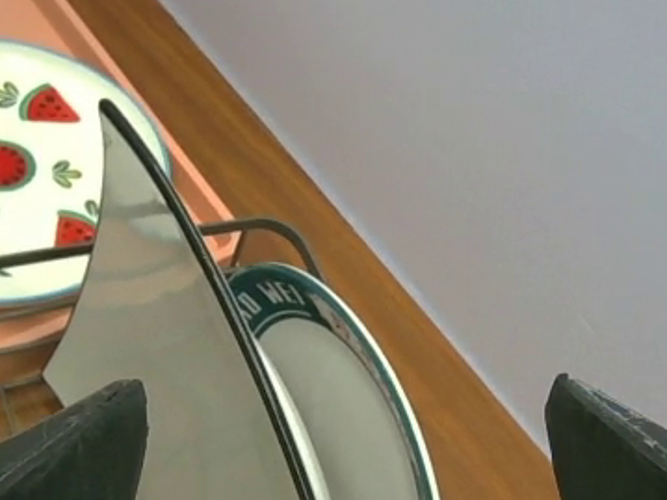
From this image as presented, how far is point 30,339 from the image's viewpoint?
0.40m

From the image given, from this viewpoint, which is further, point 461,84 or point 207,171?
point 207,171

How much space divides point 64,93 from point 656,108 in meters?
0.37

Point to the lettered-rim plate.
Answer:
[365, 465]

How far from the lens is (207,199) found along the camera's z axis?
488mm

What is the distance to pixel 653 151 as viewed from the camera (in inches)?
15.07

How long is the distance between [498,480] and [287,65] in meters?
0.34

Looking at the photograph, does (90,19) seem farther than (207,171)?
Yes

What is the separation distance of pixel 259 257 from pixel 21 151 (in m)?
0.17

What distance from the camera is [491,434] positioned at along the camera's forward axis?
507mm

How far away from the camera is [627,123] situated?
38.9 centimetres

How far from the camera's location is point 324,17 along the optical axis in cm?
51.9

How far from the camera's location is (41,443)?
0.11 metres

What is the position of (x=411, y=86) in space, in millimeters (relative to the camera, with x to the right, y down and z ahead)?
(51, -106, 485)

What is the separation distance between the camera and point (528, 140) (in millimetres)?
437

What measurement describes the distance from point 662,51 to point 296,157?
0.976 ft

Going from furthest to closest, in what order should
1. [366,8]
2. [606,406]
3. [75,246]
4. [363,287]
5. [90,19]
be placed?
[90,19]
[363,287]
[366,8]
[75,246]
[606,406]

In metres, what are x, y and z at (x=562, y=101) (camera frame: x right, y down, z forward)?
(0.128, -0.083, 0.412)

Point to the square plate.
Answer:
(188, 465)
